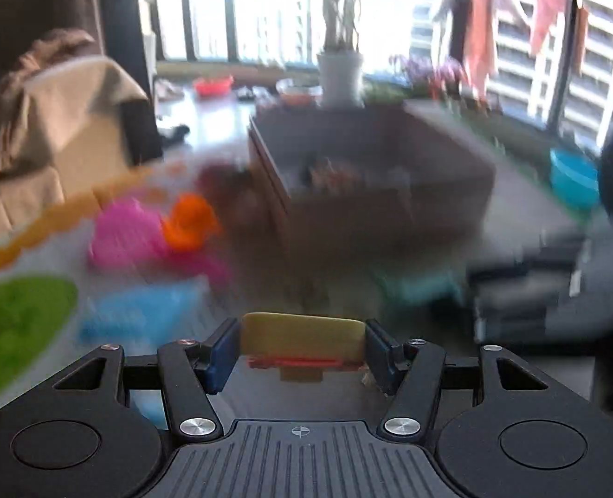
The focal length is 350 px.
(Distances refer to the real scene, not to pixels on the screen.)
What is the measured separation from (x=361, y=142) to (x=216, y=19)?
10.378 feet

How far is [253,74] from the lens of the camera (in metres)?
2.598

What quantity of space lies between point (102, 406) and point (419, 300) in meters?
0.203

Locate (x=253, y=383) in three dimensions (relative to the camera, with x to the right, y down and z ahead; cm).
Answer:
(-3.1, 8.0, 19.4)

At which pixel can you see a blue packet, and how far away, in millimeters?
(136, 314), 177 millimeters

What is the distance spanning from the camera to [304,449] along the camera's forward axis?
55 millimetres

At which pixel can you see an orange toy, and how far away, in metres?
[190, 223], 0.284 metres

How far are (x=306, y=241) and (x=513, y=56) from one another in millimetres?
2101

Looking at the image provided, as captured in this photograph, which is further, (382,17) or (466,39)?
(382,17)

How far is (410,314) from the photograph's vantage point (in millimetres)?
232

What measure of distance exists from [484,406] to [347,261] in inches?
8.44

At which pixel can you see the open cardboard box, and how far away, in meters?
(387, 214), 0.267 meters

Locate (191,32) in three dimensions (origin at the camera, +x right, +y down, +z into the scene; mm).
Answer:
(-1170, -2226, 2921)

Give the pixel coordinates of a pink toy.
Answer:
[127, 235]

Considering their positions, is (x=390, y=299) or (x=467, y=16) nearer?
(x=390, y=299)

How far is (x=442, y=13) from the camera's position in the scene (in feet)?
5.310

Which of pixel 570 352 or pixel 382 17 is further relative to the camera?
pixel 382 17

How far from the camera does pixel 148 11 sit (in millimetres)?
2986

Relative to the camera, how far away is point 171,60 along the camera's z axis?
126.96 inches

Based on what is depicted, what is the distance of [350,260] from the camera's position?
0.277 metres

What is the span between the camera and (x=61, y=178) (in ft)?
2.263
